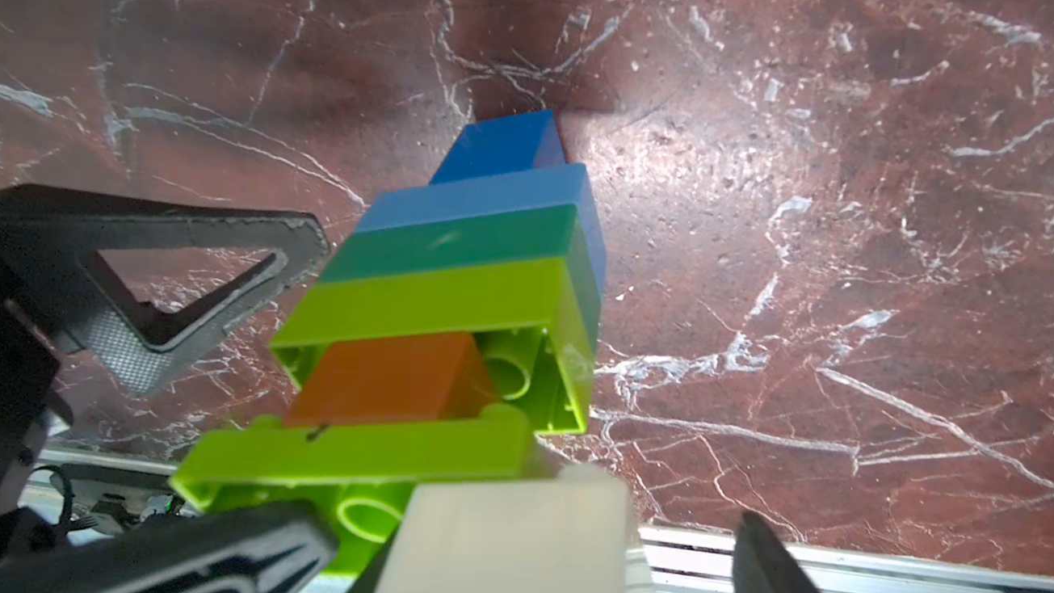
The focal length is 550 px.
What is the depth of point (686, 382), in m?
0.25
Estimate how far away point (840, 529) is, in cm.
30.5
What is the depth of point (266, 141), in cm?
20.8
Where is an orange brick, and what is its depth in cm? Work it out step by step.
Position in the image: (422, 376)
Opposite edges: (304, 388), (487, 373)
Apparent span = sqrt((487 - 304)^2 + (388 - 373)^2) = 184 px
Physical span: about 3.5 cm
Distance = focal length * physical span / apparent span = 550 * 3.5 / 184 = 10.5 cm
